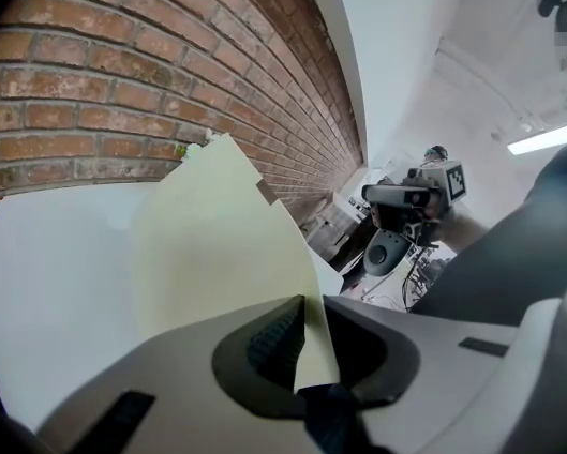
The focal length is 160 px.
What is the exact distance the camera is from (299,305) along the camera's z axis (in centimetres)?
10.1

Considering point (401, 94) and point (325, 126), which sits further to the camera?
point (401, 94)

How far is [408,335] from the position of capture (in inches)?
1.78

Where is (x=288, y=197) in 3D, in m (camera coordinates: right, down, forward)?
(0.041, -0.240, 1.294)

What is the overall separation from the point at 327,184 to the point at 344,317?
2.001 metres

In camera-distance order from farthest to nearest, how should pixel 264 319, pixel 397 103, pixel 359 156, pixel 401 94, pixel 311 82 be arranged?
pixel 359 156
pixel 397 103
pixel 401 94
pixel 311 82
pixel 264 319

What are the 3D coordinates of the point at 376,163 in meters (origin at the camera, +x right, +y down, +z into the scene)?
(1.690, -1.177, 2.516)

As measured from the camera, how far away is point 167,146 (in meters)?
0.374

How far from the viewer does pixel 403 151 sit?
7.832 ft

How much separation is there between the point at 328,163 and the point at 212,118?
1.212m

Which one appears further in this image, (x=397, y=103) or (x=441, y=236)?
(x=397, y=103)

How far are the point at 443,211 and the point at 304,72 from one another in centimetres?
66.7

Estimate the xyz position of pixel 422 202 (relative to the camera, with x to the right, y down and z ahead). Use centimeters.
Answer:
(21.8, -3.7, 19.6)

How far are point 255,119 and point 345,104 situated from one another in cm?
70.6

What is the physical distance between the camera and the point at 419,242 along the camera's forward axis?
21.8cm

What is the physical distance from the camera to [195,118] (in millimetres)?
373

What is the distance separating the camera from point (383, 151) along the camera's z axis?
2.373 meters

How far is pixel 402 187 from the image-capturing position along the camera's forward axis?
0.648 feet

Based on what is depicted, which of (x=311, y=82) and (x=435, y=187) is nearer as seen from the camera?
(x=435, y=187)

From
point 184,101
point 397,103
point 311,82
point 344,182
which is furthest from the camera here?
point 344,182

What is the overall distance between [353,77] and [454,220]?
2.426ft

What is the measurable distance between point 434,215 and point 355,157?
7.197 ft

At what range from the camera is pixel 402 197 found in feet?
0.652
